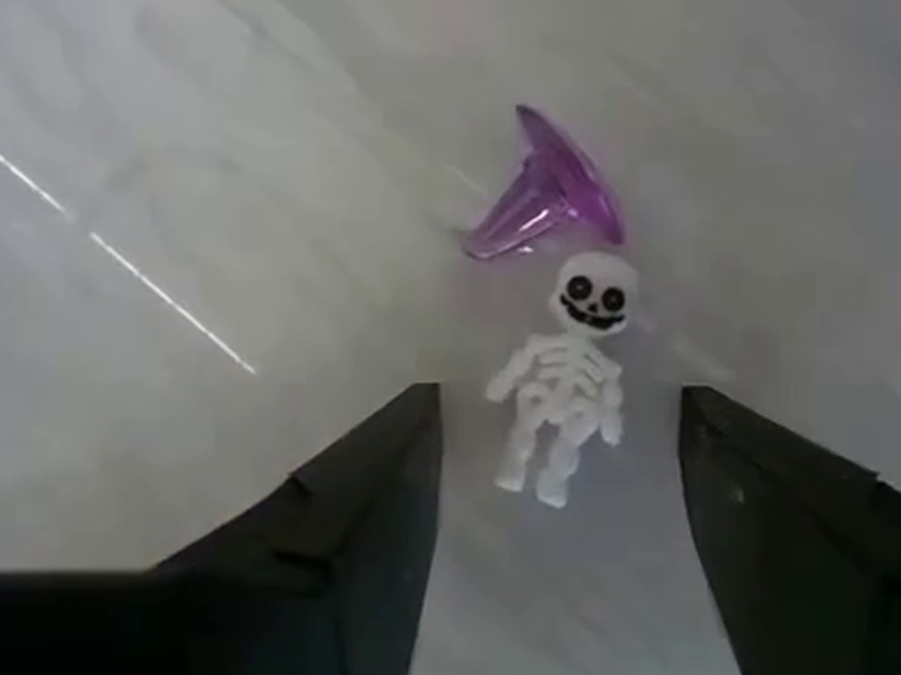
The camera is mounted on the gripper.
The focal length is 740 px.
Prompt: What's the vertical misalignment between the gripper heading and the white skull @ (x=591, y=302), seen in the wrist cam?
Response: up: 2.1 centimetres

Prompt: Could you estimate how far the white skeleton @ (x=571, y=397) is from the camera?
Response: 9.3 centimetres

Prompt: Identify whether the end effector should move up or down in the wrist image to point at the white skeleton @ (x=571, y=397).
Response: up

